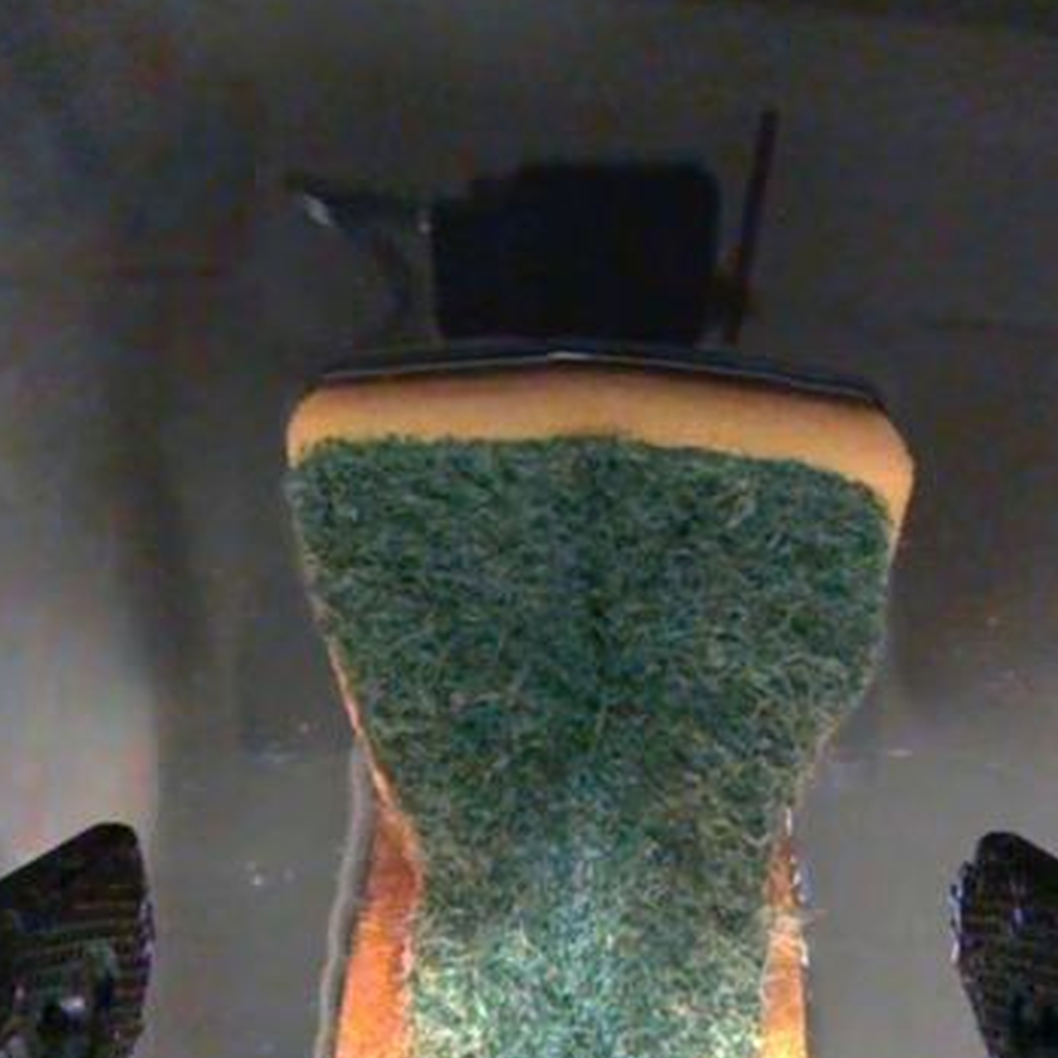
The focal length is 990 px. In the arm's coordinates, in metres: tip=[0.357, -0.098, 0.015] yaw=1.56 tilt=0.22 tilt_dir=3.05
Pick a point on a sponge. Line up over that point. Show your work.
Sponge: at (597, 533)
Going straight down, the gripper lands at: (543, 882)
Offset right in the picture ≈ 0.004 m
Offset up in the picture ≈ 0.036 m
Picture right, in the arm's axes = (cos(yaw), sin(yaw)) = (cos(1.56), sin(1.56)) = (0.011, 1.000)
Picture up, in the arm's axes = (-sin(yaw), cos(yaw)) = (-1.000, 0.011)
Move = offset right · picture right + offset up · picture up = 0.004 · (0.011, 1.000) + 0.036 · (-1.000, 0.011) = (-0.036, 0.004) m
Goal = tip + move = (0.357, -0.098) + (-0.036, 0.004) = (0.321, -0.094) m
Distance to move = √((-0.036)² + 0.004²) = 0.036 m
Already lined up (within 0.02 m)? 0.036 ≥ 0.02, so no
